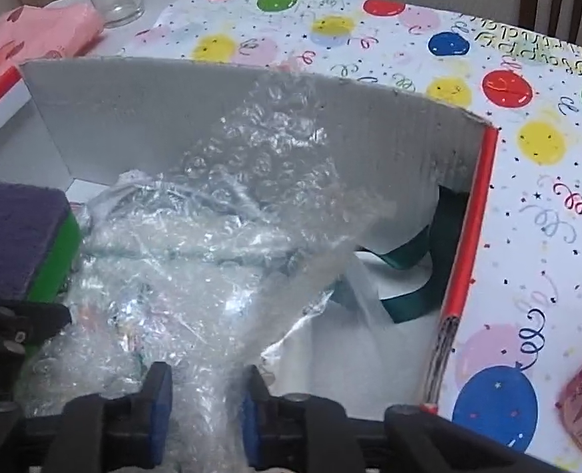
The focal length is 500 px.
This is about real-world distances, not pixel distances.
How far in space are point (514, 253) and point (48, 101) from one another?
0.300 metres

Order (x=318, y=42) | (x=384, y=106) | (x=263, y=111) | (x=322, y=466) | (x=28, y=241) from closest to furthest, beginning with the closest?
(x=322, y=466) < (x=28, y=241) < (x=384, y=106) < (x=263, y=111) < (x=318, y=42)

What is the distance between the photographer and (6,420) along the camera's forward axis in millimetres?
80

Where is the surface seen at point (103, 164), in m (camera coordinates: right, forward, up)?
(-0.124, 0.314, 0.049)

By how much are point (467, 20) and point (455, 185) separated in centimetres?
30.4

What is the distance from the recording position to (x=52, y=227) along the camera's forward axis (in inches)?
7.58

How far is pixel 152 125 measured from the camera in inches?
10.61

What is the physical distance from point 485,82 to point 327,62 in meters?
0.134

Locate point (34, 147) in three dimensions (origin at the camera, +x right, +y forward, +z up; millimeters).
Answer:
(-167, 293, 61)

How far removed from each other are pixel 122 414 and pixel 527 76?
40.6 centimetres

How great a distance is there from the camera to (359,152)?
22.8cm

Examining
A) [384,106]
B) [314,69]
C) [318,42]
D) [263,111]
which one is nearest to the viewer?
[384,106]

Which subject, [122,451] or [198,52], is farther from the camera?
[198,52]

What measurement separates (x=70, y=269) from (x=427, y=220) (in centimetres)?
17.0

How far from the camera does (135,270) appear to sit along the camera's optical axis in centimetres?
20.6

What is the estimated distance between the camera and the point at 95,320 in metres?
0.191

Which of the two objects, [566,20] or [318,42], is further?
[566,20]

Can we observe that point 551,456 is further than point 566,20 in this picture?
No

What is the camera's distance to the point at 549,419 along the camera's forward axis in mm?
212

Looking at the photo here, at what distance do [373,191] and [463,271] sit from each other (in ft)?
0.323

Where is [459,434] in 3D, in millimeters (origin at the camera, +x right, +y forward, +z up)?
(34, 88, -38)

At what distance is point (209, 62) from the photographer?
22.8cm

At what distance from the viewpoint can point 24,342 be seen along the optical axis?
0.503 ft
